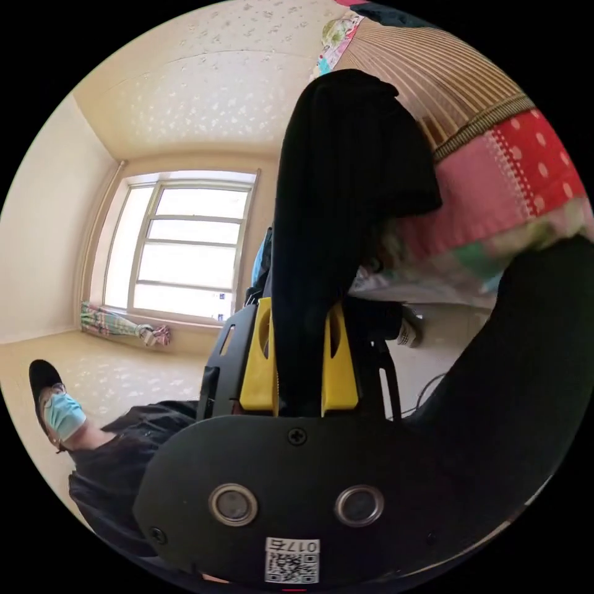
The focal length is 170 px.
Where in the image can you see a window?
(186,248)

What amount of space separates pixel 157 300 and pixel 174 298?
24.0cm

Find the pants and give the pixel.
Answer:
[340, 179]

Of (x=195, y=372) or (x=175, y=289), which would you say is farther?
(x=175, y=289)

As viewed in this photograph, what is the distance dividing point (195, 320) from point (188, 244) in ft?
2.83

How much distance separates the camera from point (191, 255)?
169.4 centimetres

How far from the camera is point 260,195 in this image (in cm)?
161.9

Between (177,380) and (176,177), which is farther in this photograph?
(176,177)

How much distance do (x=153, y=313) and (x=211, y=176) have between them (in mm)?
1729

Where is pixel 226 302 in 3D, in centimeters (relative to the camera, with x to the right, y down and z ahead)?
(-73.1, -2.2, 173.2)

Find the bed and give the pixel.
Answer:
[457,86]

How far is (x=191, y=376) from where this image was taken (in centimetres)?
114.5

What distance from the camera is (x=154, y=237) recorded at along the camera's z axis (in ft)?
5.25

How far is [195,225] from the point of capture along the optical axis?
5.595ft

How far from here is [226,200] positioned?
5.821ft

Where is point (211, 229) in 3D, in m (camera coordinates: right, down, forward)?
(-0.962, -0.858, 1.747)

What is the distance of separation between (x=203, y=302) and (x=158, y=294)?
59.2 cm

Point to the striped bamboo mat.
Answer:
(427,68)

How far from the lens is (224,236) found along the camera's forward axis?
1.78 meters

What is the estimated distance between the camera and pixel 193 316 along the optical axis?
1657 mm
